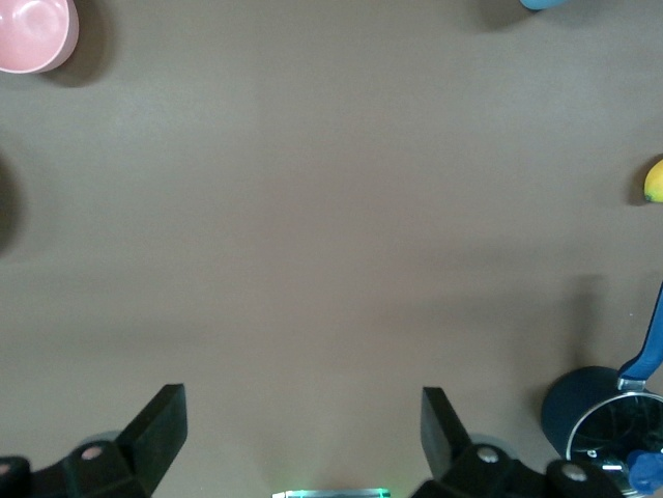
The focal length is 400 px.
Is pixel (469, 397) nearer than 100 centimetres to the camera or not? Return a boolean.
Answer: True
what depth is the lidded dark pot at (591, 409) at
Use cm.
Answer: 53.4 centimetres
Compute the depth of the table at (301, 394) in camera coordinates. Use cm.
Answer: 62.0 centimetres
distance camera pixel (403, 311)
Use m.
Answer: 0.592 metres
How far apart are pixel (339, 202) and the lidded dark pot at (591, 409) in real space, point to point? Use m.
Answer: 0.439 metres
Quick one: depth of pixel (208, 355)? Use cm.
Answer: 60.3 centimetres
